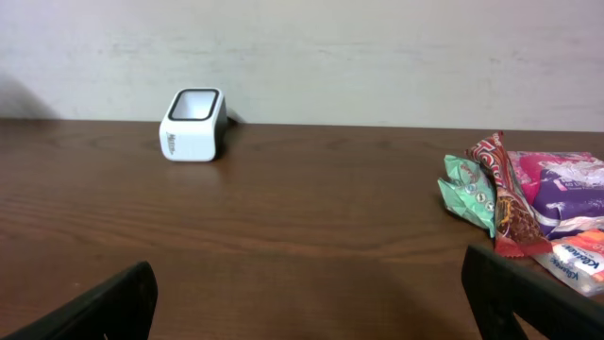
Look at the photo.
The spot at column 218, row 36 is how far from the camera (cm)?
approx. 52.9 centimeters
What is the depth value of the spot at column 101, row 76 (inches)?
approx. 23.1 inches
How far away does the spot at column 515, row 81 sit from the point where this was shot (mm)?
approx. 532 millimeters
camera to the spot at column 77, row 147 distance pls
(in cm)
approx. 53.9 centimeters
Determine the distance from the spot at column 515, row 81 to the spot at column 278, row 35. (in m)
approx. 0.421 meters
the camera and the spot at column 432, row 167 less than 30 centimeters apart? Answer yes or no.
no
